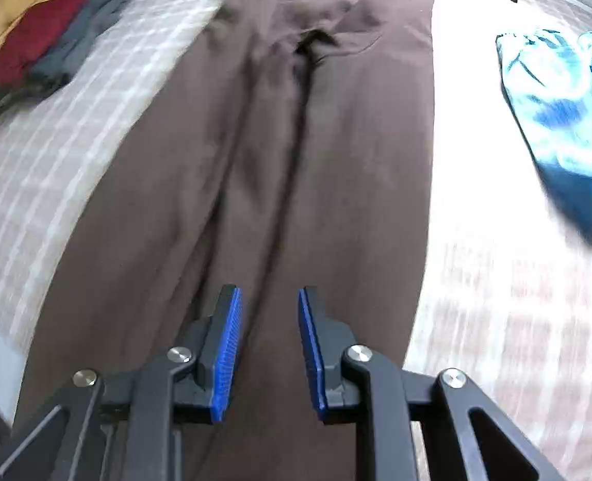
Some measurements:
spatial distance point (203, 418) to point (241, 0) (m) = 0.378
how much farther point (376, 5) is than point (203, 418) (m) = 0.187
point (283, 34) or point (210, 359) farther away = point (283, 34)
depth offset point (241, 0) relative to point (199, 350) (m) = 0.200
